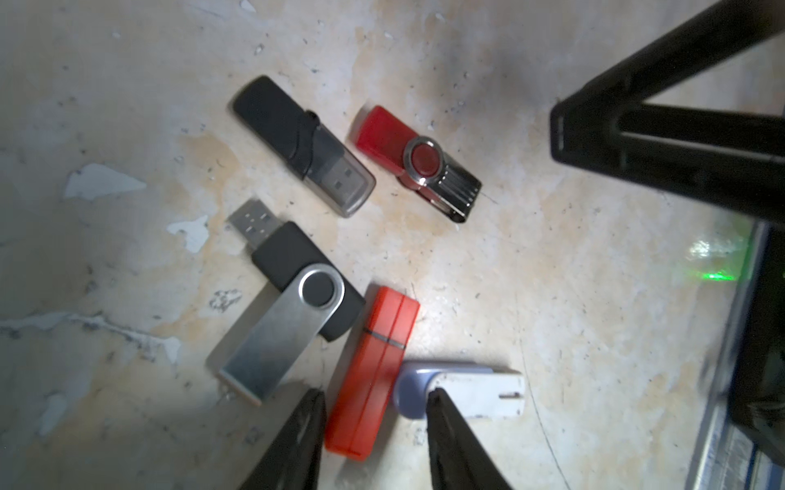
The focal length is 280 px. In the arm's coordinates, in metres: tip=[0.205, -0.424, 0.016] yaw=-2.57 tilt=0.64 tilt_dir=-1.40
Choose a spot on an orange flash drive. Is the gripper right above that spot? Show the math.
Orange flash drive: pixel (373, 373)
Spot straight below the gripper: (382, 400)
Gap right in the image: about -0.004 m
Gap up in the image: about 0.010 m
Image right, in the arm's axes = (cos(yaw), sin(yaw)) = (cos(-2.57), sin(-2.57)) = (-0.841, -0.541)
Image up, in the arm's axes = (-sin(yaw), cos(yaw)) = (0.541, -0.841)
Move = gap right * image right + gap up * image up = -0.004 * (-0.841, -0.541) + 0.010 * (0.541, -0.841) = (0.009, -0.006) m
New position = tip + move = (0.205, -0.424) + (0.009, -0.006) = (0.214, -0.430) m
Distance to move = sqrt(0.009^2 + (-0.006)^2) = 0.011 m
Lined up (within 0.02 m)? 0.011 < 0.02, so yes
